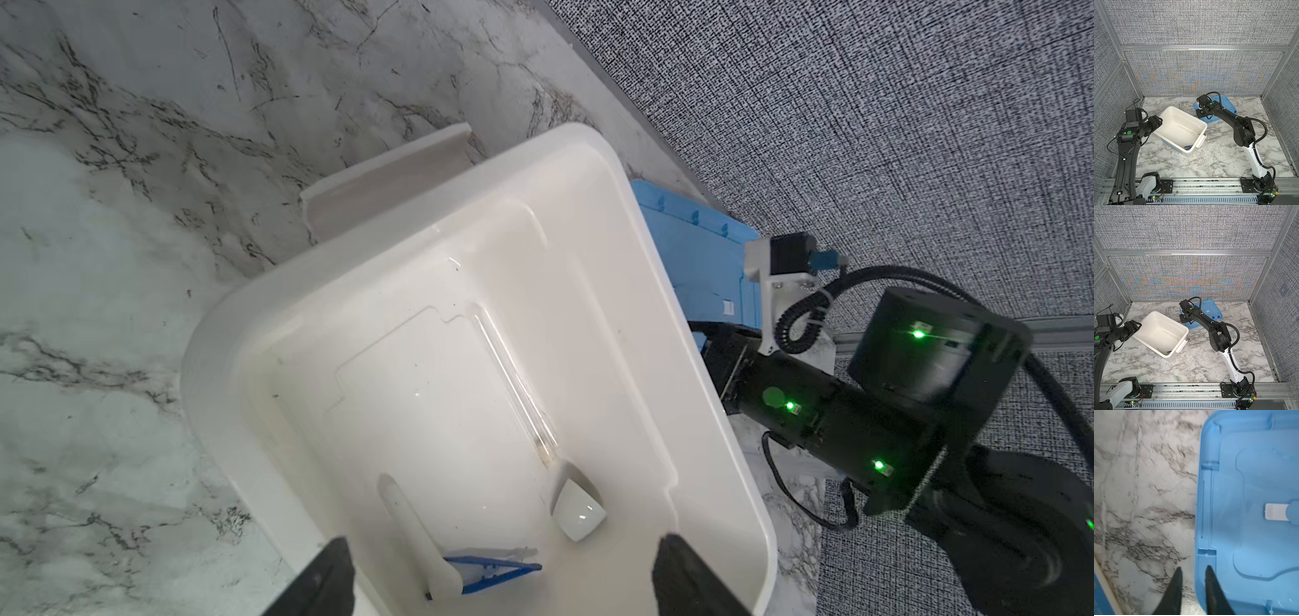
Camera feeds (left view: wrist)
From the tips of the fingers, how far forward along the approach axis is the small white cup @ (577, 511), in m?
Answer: 0.214 m
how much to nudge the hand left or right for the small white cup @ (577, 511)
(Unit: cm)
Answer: 7.3 cm to the right
